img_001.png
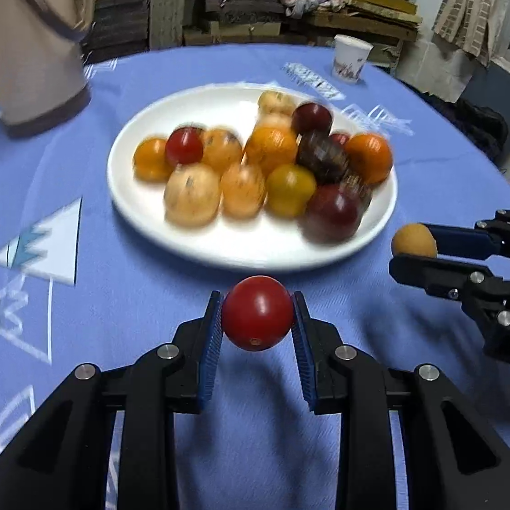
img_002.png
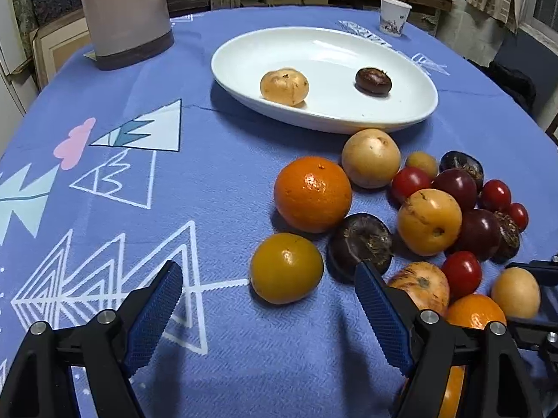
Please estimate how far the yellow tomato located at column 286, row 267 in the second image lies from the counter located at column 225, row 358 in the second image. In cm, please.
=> 6.1 centimetres
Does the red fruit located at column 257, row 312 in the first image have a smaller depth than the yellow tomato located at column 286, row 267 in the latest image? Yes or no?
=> yes
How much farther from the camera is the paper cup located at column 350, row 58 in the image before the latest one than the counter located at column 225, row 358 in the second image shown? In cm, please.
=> 30.6 centimetres
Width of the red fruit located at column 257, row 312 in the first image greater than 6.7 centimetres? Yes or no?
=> no
